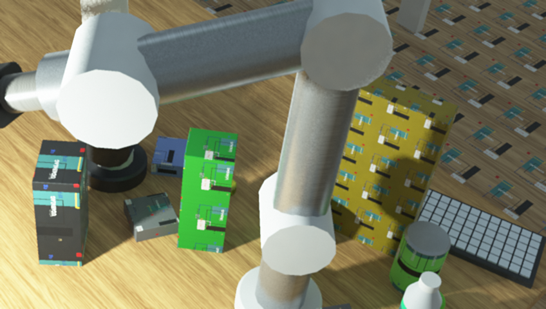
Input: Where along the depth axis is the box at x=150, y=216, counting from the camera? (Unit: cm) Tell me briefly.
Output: Estimated at 128.0 cm.
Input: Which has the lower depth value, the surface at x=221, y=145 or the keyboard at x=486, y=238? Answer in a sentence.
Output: The surface at x=221, y=145 is closer to the camera.
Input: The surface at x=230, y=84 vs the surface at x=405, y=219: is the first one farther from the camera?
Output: No.
